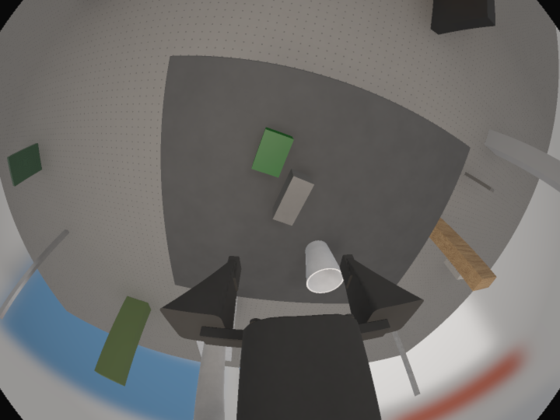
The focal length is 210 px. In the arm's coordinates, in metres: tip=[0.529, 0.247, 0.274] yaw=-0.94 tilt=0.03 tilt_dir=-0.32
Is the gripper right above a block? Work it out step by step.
Block: at (272, 152)
Spot straight below the gripper: (277, 153)
Offset right in the image: about -0.008 m
Offset up in the image: about 0.004 m
Image right, in the arm's axes = (cos(yaw), sin(yaw)) = (cos(-0.94), sin(-0.94)) = (0.590, -0.808)
Image up, in the arm's axes = (-sin(yaw), cos(yaw)) = (0.808, 0.590)
Move = offset right * image right + offset up * image up = -0.008 * (0.590, -0.808) + 0.004 * (0.808, 0.590) = (-0.001, 0.009) m
Goal = tip + move = (0.529, 0.247) + (-0.001, 0.009) = (0.528, 0.256) m
Distance to move = sqrt((-0.001)^2 + 0.009^2) = 0.009 m
Lined up (within 0.02 m)? 0.009 < 0.02, so yes
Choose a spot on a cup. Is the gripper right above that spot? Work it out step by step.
Cup: at (320, 262)
Spot straight below the gripper: (277, 153)
Offset right in the image: about 0.089 m
Offset up in the image: about -0.210 m
Image right, in the arm's axes = (cos(yaw), sin(yaw)) = (cos(-0.94), sin(-0.94)) = (0.590, -0.808)
Image up, in the arm's axes = (-sin(yaw), cos(yaw)) = (0.808, 0.590)
Move = offset right * image right + offset up * image up = 0.089 * (0.590, -0.808) + (-0.210) * (0.808, 0.590) = (-0.117, -0.196) m
Goal = tip + move = (0.529, 0.247) + (-0.117, -0.196) = (0.412, 0.051) m
Distance to move = sqrt((-0.117)^2 + (-0.196)^2) = 0.228 m
Lined up (within 0.02 m)? 0.228 >= 0.02, so no
